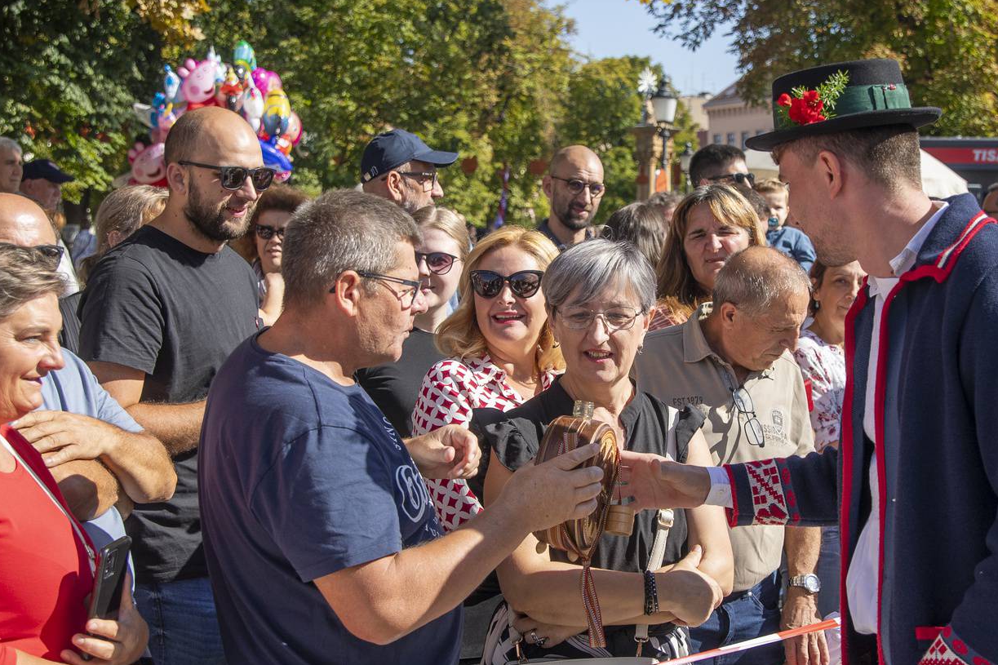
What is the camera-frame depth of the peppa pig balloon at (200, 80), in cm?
643.0
